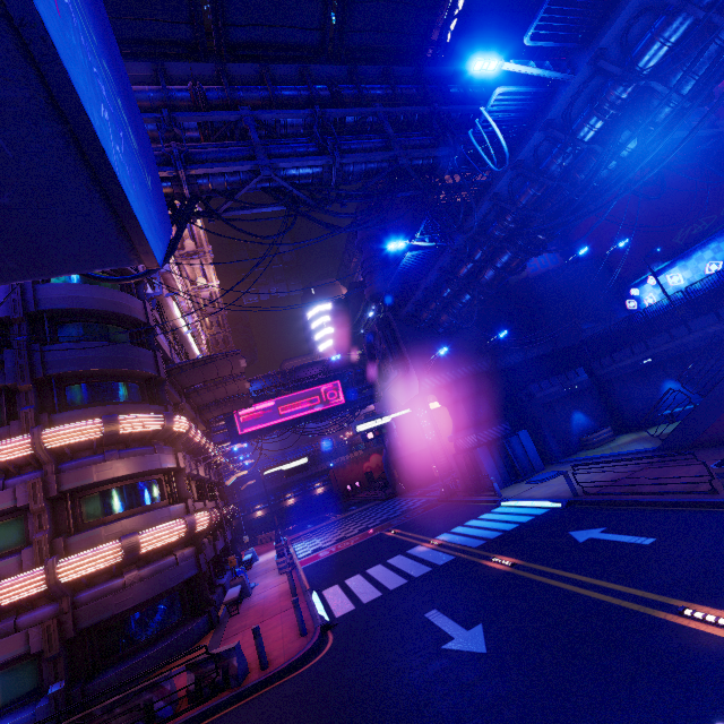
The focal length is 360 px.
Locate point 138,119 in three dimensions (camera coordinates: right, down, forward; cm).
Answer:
(-460, -500, 746)

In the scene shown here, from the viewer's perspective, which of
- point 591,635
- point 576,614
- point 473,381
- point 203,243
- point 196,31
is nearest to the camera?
point 591,635

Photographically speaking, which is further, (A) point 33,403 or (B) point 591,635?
(A) point 33,403

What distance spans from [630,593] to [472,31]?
20.1 metres

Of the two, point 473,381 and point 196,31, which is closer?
point 196,31

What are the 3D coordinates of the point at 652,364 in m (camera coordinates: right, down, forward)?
(18.25, 0.18, 22.77)

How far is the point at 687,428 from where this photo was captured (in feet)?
52.3

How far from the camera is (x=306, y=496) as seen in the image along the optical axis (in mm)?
59406

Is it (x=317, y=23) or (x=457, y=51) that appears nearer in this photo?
(x=317, y=23)

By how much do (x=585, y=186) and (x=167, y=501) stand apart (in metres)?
21.2

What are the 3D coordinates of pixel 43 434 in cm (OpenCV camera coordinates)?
(-1181, 271, 1343)

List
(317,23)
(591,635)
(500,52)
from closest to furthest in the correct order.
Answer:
(591,635), (317,23), (500,52)

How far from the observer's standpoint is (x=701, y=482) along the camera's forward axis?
35.2 feet

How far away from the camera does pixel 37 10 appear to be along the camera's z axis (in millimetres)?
2205

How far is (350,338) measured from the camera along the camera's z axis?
155 feet

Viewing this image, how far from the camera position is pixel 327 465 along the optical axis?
61938 millimetres

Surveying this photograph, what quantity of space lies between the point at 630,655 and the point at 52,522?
684 inches

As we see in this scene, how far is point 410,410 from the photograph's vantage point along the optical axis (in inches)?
1106

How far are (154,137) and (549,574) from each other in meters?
18.3

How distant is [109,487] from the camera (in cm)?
1455

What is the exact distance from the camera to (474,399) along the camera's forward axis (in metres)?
24.7

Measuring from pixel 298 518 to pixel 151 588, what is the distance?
44117 mm

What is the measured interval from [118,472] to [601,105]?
69.3 ft
